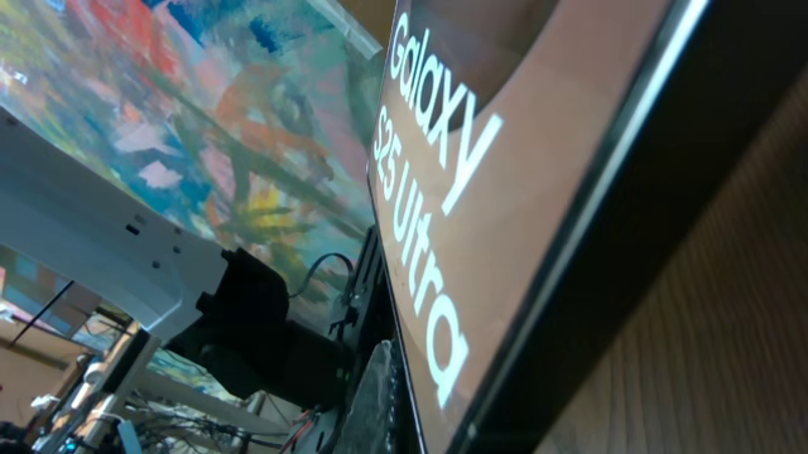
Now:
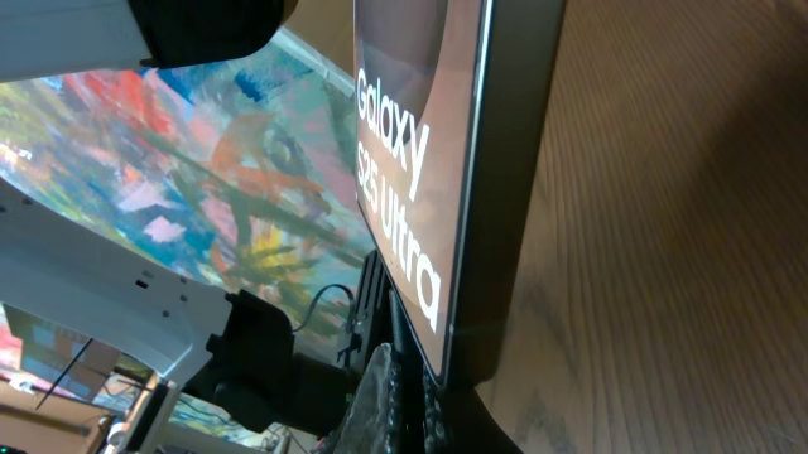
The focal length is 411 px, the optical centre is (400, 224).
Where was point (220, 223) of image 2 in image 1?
[218, 176]
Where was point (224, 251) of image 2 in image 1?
[219, 205]
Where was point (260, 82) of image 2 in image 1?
[277, 32]
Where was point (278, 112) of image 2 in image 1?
[291, 67]
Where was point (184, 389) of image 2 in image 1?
[169, 345]
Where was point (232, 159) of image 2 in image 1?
[238, 111]
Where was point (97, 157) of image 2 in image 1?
[97, 90]
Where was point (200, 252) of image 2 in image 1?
[194, 203]
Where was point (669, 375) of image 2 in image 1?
[703, 398]
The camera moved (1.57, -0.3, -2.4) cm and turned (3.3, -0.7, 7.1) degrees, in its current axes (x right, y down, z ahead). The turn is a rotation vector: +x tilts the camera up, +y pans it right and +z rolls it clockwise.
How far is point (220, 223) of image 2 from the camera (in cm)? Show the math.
Match in image 1: (218, 176)
Lens distortion: small
Without the rotation = (218, 176) rotated by (-3.3, 0.7, -7.1) degrees = (222, 222)
Shift in x = 222 - 220 = 2 px, too small to triangulate
Estimated depth ≈ 115.4 cm
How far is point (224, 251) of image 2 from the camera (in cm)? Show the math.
Match in image 1: (219, 205)
Lens distortion: small
Without the rotation = (219, 205) rotated by (-3.3, 0.7, -7.1) degrees = (225, 251)
Shift in x = 225 - 224 = 1 px, too small to triangulate
Estimated depth ≈ 124.9 cm
